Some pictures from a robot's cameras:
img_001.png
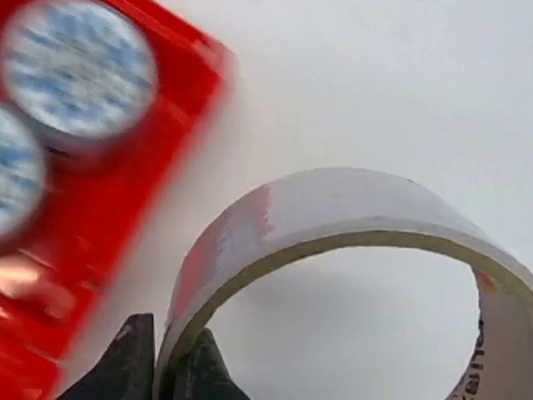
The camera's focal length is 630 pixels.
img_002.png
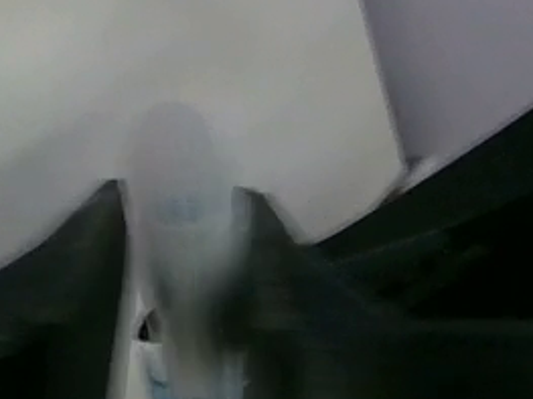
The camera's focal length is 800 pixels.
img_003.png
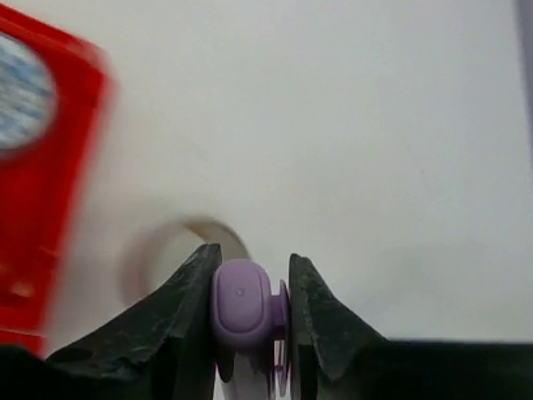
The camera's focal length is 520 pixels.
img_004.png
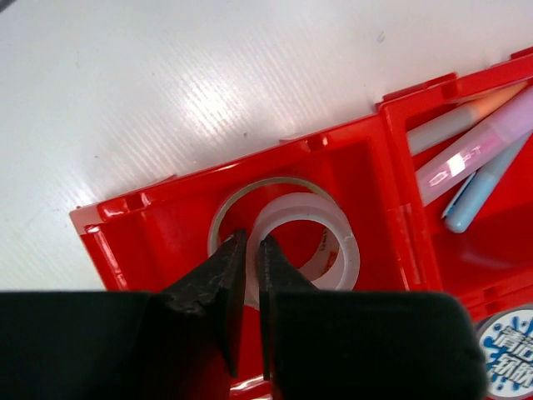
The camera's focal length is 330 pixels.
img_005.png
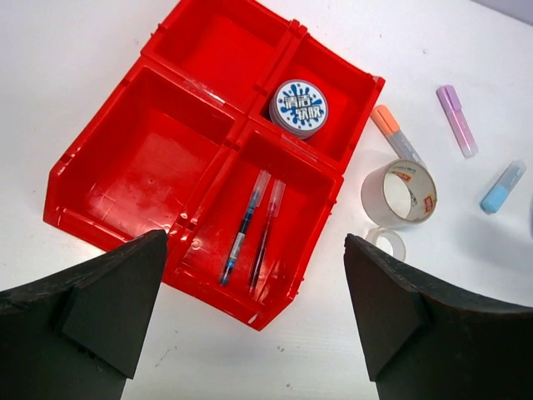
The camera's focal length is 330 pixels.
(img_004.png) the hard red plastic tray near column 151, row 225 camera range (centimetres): 23
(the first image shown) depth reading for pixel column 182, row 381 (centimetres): 10
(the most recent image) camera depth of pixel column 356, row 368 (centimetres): 39
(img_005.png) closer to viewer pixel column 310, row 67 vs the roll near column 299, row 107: roll near column 299, row 107
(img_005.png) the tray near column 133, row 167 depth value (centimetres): 36
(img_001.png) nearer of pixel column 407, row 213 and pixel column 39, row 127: pixel column 407, row 213
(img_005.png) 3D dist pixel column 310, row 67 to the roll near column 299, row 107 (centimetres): 12
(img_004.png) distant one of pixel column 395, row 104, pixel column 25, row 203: pixel column 25, row 203
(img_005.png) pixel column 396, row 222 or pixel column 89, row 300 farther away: pixel column 396, row 222
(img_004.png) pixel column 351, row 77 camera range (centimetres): 23
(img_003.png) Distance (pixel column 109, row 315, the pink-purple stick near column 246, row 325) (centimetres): 27
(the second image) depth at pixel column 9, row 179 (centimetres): 40
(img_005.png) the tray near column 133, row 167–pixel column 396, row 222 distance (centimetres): 32
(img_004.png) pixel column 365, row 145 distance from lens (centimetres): 16
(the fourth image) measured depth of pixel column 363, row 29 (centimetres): 22
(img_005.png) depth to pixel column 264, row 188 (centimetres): 40
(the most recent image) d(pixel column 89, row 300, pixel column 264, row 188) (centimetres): 32
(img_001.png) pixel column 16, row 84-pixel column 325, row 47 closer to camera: pixel column 16, row 84
